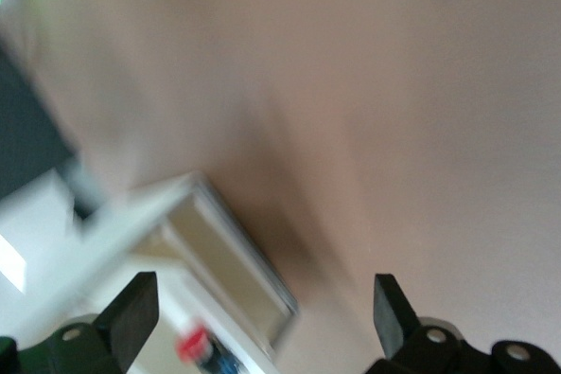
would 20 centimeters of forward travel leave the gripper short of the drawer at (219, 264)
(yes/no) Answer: yes
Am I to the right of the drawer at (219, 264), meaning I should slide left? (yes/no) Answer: yes
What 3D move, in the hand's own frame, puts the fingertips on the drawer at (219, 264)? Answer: 9.3 centimeters to the left, 13.4 centimeters down and 37.0 centimeters forward
